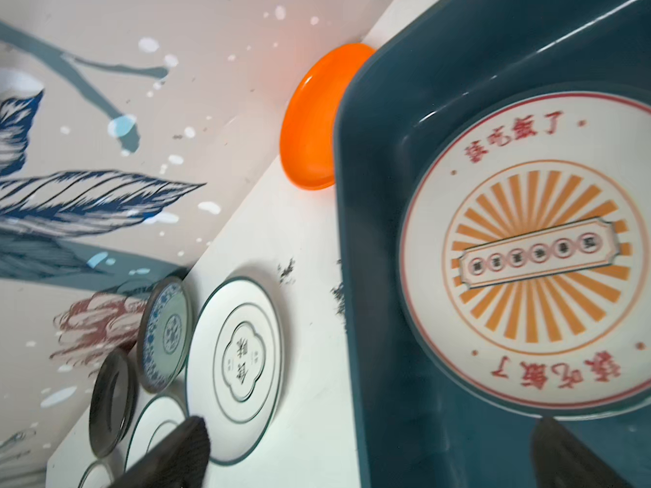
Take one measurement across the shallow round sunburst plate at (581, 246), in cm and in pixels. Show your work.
True size: about 16.3 cm
Edge pixels: (570, 416), (588, 92)
Size in pixels = sqrt((588 - 570)^2 + (416 - 92)^2) = 324 px
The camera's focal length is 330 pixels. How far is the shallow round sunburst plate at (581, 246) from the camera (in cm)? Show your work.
Depth = focal length * true size / size in pixels = 330 * 16.3 / 324 = 16.6 cm
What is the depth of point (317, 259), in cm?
33.6
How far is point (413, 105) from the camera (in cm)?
25.8
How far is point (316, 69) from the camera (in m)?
0.368
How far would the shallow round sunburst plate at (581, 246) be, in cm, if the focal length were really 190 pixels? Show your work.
Depth = focal length * true size / size in pixels = 190 * 16.3 / 324 = 9.6 cm
